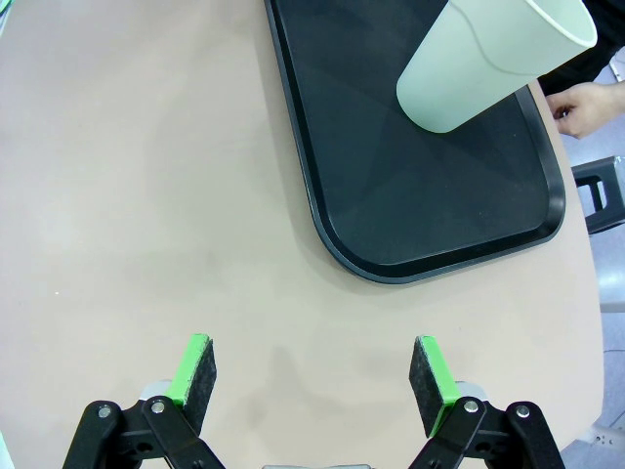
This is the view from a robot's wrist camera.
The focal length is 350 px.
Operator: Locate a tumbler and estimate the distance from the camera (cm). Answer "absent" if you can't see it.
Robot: <488, 59>, 17 cm
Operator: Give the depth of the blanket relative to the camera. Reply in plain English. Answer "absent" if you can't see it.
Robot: absent
